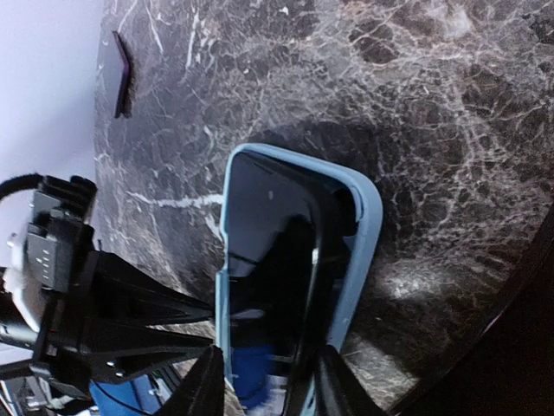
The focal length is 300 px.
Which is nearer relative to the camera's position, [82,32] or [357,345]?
[357,345]

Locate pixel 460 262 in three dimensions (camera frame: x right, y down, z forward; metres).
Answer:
(0.055, 0.015, 0.073)

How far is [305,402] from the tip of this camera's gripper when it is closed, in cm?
2.8

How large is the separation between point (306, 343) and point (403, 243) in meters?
0.045

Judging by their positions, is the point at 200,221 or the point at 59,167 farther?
the point at 59,167

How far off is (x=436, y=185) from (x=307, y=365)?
0.072 meters

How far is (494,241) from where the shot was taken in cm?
6.4

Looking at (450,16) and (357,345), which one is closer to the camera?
(450,16)

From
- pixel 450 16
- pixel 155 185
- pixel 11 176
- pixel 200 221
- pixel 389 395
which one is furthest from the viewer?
pixel 11 176

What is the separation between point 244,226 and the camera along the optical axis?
0.401ft

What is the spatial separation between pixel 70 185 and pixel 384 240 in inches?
4.74

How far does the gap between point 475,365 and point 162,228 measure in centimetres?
23.6

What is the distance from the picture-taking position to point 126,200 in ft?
1.065

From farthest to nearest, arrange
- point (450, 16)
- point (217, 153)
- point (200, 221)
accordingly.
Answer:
point (200, 221) → point (217, 153) → point (450, 16)

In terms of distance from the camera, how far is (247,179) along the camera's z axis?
4.63 inches

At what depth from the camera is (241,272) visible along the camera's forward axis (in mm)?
129

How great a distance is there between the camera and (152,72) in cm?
22.4

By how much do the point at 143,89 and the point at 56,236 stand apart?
0.201 m

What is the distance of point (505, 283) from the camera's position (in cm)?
6.2

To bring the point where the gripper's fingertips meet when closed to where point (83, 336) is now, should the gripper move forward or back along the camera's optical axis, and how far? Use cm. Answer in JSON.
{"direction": "forward", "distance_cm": 3.1}

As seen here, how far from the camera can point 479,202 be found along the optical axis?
0.220ft

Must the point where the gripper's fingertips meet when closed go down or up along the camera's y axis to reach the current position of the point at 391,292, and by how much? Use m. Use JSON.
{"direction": "up", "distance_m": 0.024}

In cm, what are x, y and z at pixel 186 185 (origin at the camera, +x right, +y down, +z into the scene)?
(-5.5, -1.6, 19.3)

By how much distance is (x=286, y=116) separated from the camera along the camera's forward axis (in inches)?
4.61

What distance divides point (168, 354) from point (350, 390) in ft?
0.450

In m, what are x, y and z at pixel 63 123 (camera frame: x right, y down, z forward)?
(-0.400, -0.166, 0.467)

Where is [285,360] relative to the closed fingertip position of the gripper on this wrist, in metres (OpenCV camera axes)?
(0.006, 0.003, 0.004)
